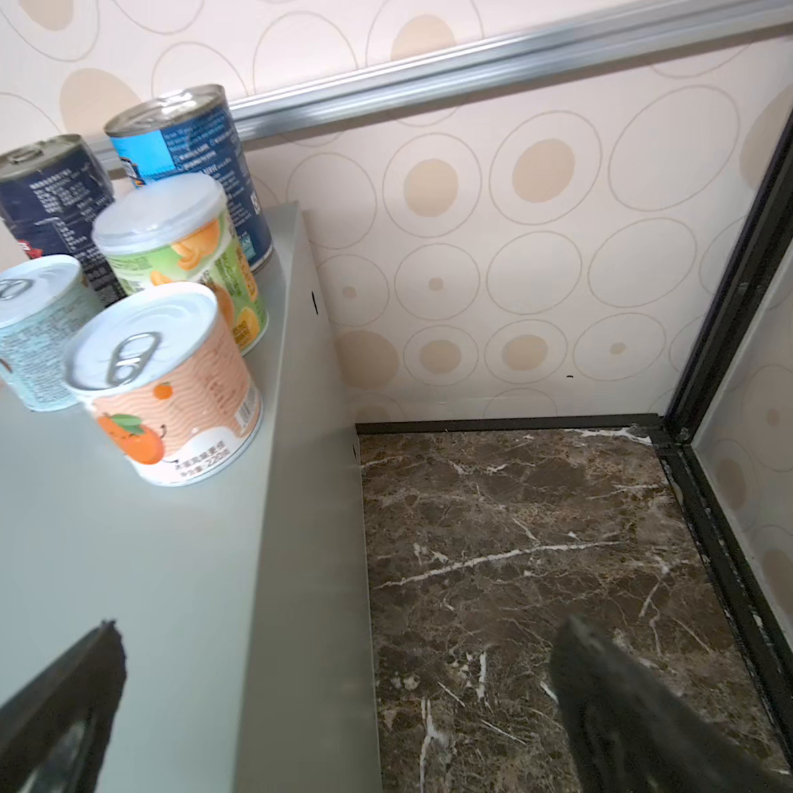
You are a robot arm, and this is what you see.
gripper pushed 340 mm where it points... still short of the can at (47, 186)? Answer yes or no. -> No
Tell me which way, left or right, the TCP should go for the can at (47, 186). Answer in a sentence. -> The answer is left.
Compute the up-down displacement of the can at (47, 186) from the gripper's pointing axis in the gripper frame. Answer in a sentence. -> You need 70 mm up.
